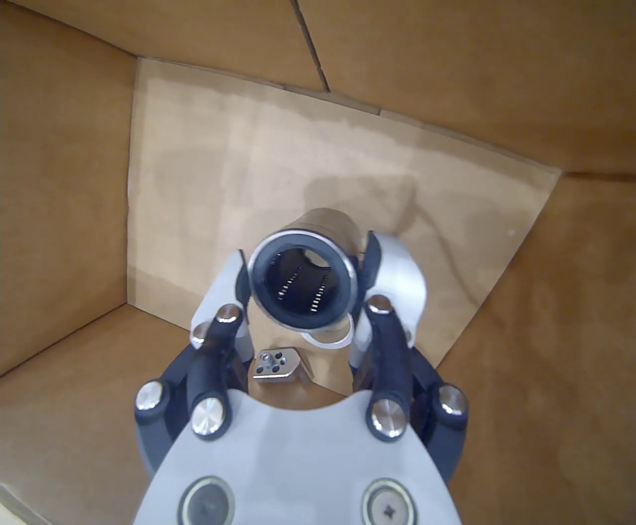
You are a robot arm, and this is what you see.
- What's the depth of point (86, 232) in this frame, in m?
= 0.175
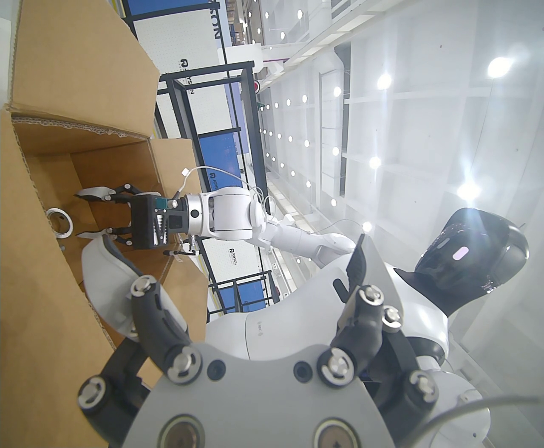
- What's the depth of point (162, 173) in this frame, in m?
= 0.432
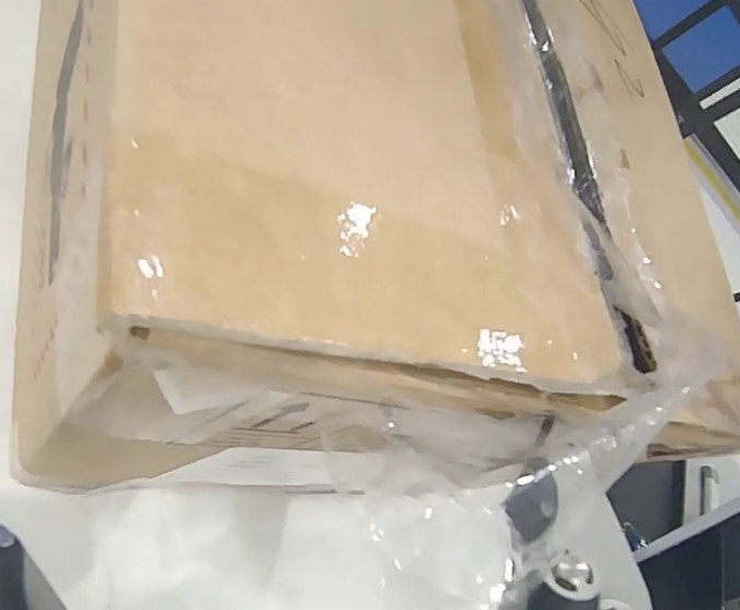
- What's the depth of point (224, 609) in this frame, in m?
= 0.199
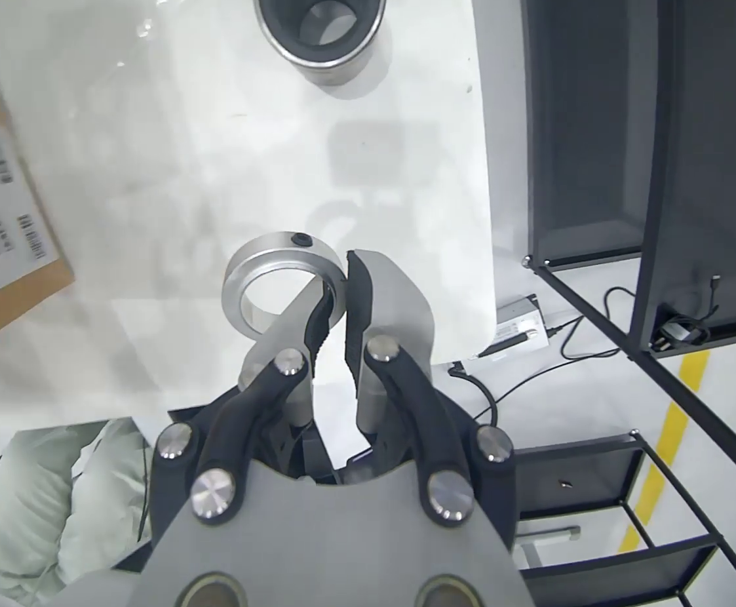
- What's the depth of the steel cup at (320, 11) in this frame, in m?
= 0.156
